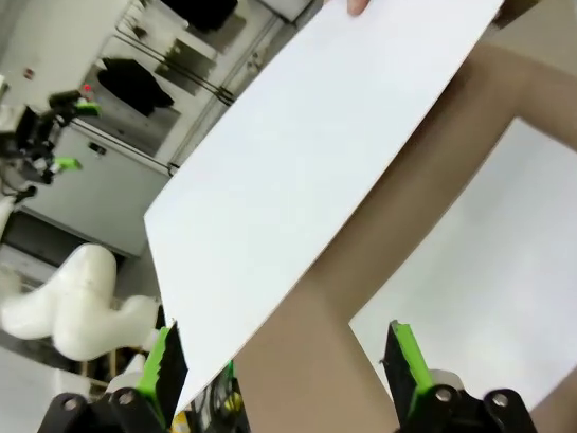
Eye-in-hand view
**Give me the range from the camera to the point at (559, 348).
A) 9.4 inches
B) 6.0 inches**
A)

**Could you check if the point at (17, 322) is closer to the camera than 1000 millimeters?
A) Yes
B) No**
A)

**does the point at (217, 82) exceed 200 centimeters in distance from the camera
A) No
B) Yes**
B)

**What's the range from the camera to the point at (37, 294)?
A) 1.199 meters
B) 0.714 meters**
B)

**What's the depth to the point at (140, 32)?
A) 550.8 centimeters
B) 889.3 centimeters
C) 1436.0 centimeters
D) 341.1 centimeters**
D)

